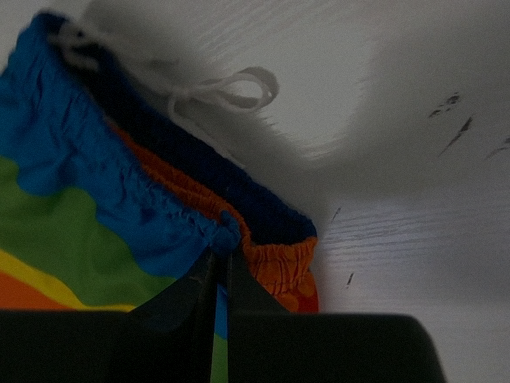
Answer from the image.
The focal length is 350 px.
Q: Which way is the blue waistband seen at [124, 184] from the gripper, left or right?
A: The lateral correction needed for the blue waistband seen at [124, 184] is to the left.
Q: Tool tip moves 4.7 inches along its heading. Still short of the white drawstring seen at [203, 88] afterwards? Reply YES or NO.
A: NO
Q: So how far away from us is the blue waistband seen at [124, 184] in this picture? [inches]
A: From where the picture was taken, the blue waistband seen at [124, 184] is about 5.8 inches away.
